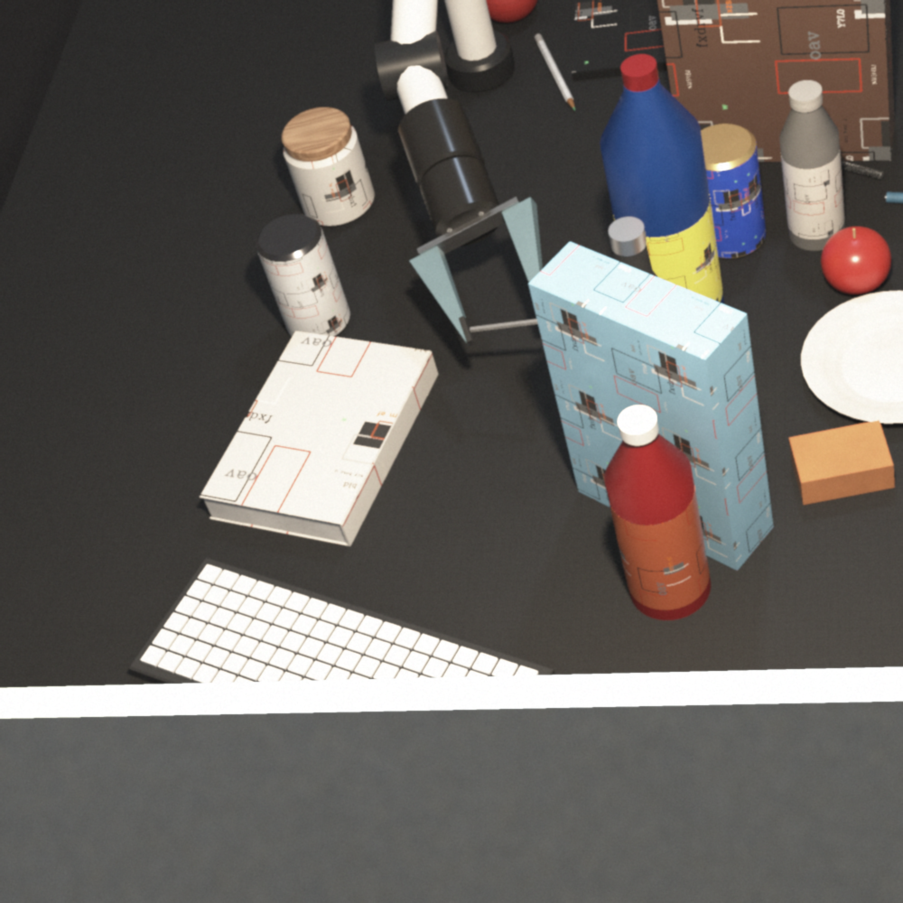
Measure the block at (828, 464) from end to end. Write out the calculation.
Actual size ≈ 8.2 cm
Endpoints: (794, 471), (889, 453)
Size in the image = sqrt((889 - 794)^2 + (471 - 453)^2) = 97 px
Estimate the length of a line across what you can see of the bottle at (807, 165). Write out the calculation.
Actual size ≈ 5.3 cm
Endpoints: (782, 167), (840, 163)
Size in the image = sqrt((840 - 782)^2 + (167 - 163)^2) = 58 px
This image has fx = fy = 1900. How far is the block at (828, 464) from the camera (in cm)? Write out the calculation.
Depth = focal length * actual size / size in the image = 1900 * 8.2 / 97 = 160.6 cm
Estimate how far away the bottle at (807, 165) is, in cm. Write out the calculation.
Depth = focal length * actual size / size in the image = 1900 * 5.3 / 58 = 173.6 cm
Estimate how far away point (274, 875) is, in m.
1.186
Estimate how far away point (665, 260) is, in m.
1.701
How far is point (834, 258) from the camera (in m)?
1.767
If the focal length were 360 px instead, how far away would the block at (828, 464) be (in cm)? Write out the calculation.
Depth = focal length * actual size / size in the image = 360 * 8.2 / 97 = 30.4 cm
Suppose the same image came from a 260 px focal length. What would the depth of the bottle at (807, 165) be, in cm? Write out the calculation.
Depth = focal length * actual size / size in the image = 260 * 5.3 / 58 = 23.8 cm
